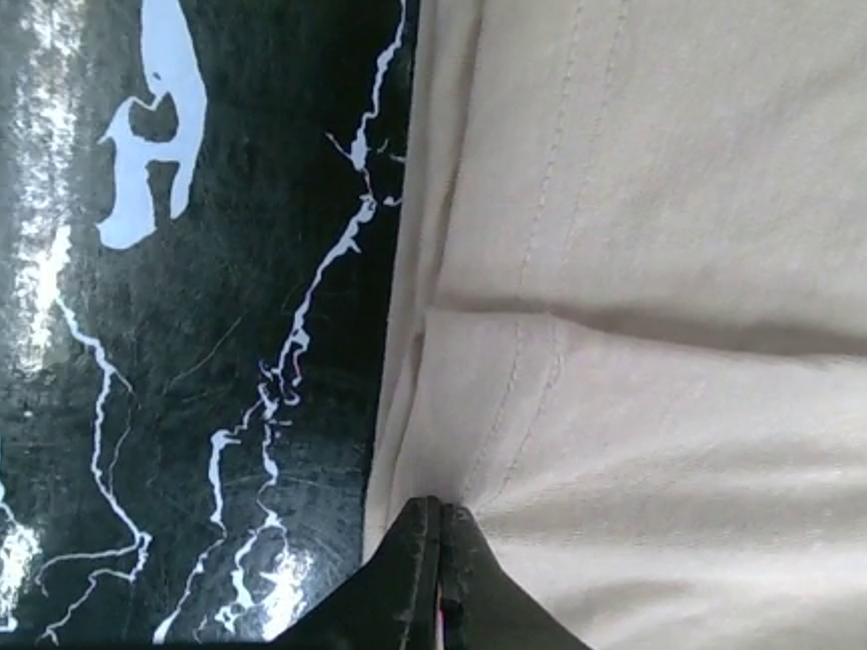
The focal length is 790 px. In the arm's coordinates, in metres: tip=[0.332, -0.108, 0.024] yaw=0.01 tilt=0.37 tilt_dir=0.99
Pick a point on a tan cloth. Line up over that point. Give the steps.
Tan cloth: at (741, 336)
Spot straight below the gripper: (432, 495)
Offset right in the picture ≈ 0.063 m
Offset up in the picture ≈ 0.028 m
Picture right, in the arm's axes = (cos(yaw), sin(yaw)) = (cos(0.01), sin(0.01)) = (1.000, 0.010)
Picture up, in the arm's axes = (-sin(yaw), cos(yaw)) = (-0.010, 1.000)
Move = offset right · picture right + offset up · picture up = 0.063 · (1.000, 0.010) + 0.028 · (-0.010, 1.000) = (0.063, 0.029) m
New position = tip + move = (0.332, -0.108) + (0.063, 0.029) = (0.395, -0.079) m
Length of the move = √(0.063² + 0.029²) = 0.069 m
Lined up before moving (within 0.02 m)? 0.069 ≥ 0.02, so no
